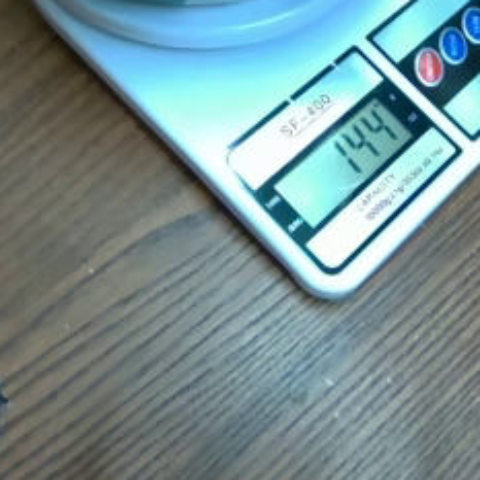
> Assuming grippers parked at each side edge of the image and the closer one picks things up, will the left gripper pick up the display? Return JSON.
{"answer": "no"}
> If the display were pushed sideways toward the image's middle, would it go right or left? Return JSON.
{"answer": "left"}
